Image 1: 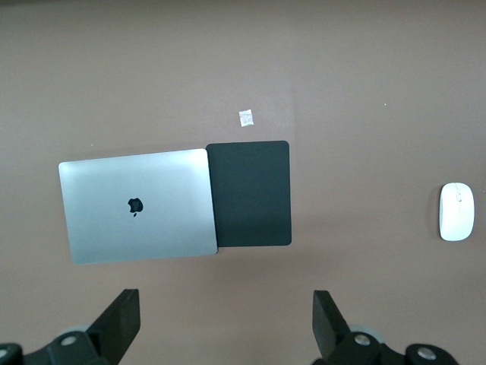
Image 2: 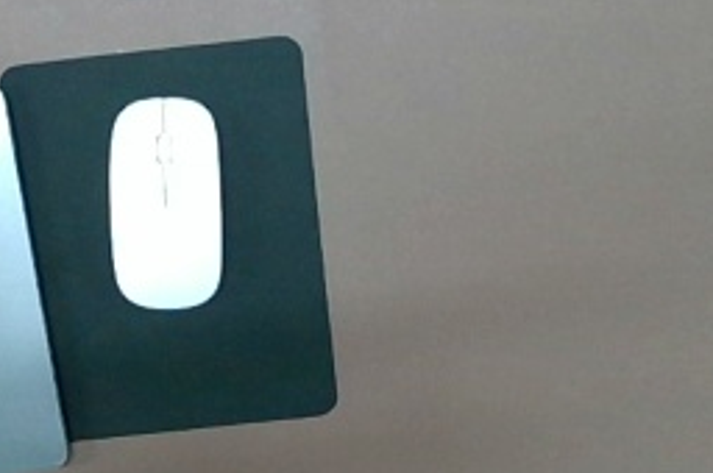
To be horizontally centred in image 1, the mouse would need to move left.
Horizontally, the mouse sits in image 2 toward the left.
